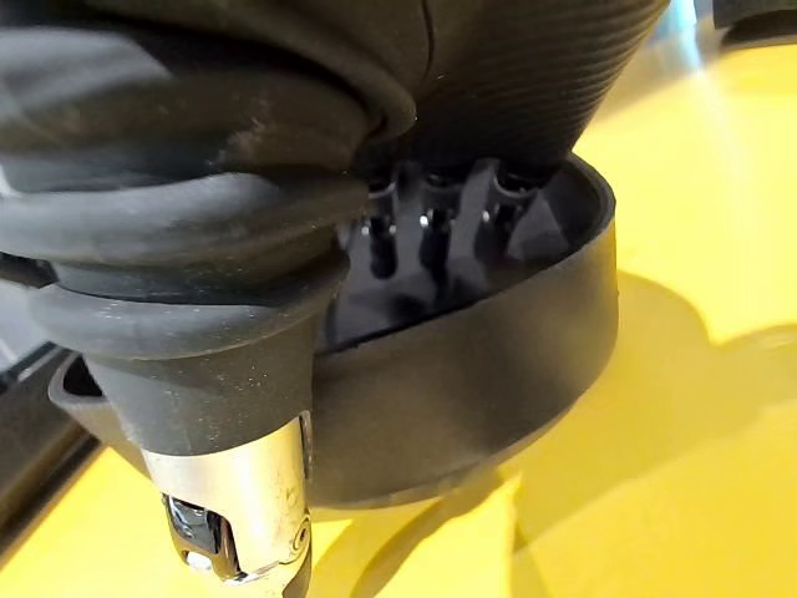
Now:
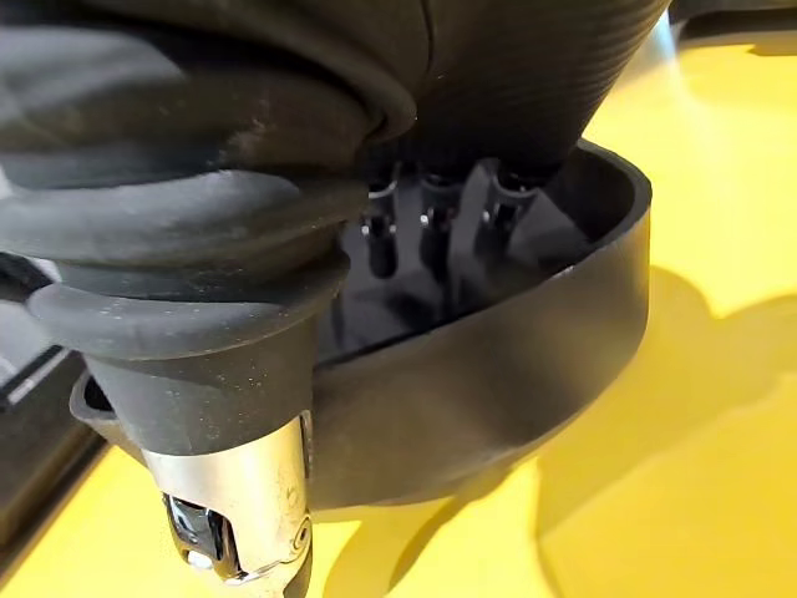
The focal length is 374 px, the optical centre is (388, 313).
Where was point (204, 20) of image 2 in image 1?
on the gripper
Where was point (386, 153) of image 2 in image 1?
on the gripper
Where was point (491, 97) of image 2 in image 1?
on the gripper
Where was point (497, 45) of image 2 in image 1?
on the gripper
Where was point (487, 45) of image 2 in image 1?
on the gripper
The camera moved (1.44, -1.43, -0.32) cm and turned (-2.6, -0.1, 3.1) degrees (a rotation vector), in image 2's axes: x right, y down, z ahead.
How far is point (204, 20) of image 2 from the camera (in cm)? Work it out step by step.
In image 1: it moves with the camera, so can't triangulate
Depth by eye ≈ 3.8 cm
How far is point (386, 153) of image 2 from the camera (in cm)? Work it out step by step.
In image 1: it moves with the camera, so can't triangulate
Depth by eye ≈ 9.3 cm
